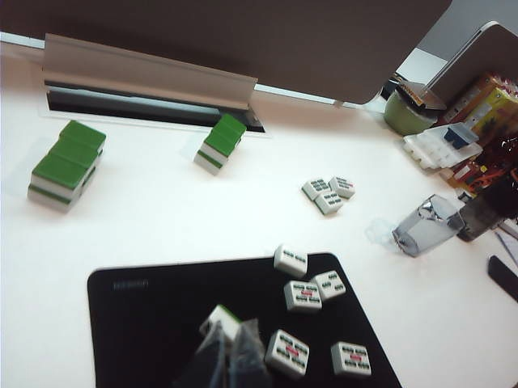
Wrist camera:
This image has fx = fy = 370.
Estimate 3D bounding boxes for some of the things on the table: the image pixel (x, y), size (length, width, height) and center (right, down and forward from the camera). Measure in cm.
- green mahjong tile stack: [62, 175], [9.7, 5.0, 4.5], [-21.8, -2.9, 43.3] cm

